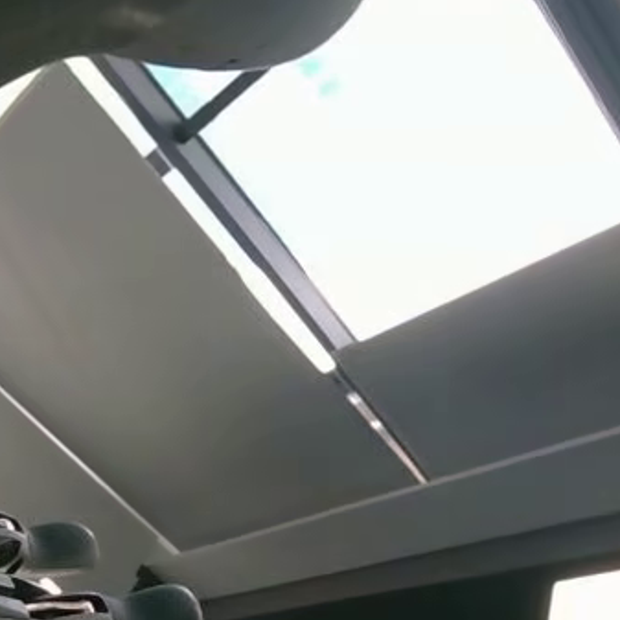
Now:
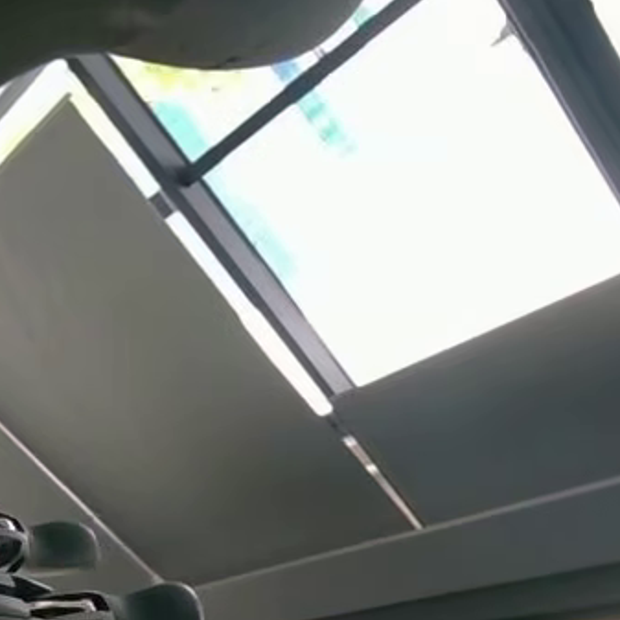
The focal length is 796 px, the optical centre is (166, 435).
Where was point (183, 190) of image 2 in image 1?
[179, 147]
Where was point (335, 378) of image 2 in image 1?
[337, 333]
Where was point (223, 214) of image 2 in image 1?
[221, 170]
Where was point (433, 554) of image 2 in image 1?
[439, 508]
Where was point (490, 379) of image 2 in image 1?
[493, 331]
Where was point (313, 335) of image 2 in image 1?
[315, 292]
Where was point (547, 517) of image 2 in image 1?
[552, 468]
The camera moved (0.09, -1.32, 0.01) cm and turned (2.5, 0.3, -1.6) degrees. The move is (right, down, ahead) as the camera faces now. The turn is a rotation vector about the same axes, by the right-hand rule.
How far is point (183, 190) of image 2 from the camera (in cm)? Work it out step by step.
Same point in image 1: (179, 147)
Lens distortion: small
Without the rotation = (179, 147) rotated by (-2.5, -0.3, 1.6) degrees = (182, 186)
Disparity in y = 186 - 190 = -4 px, too small to triangulate
Estimated depth ~ 314.6 cm
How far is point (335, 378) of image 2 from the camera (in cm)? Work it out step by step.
Same point in image 1: (337, 333)
Lens distortion: small
Without the rotation = (337, 333) rotated by (-2.5, -0.3, 1.6) degrees = (334, 373)
Disparity in y = 373 - 378 = -5 px, too small to triangulate
Estimated depth ~ 335.4 cm
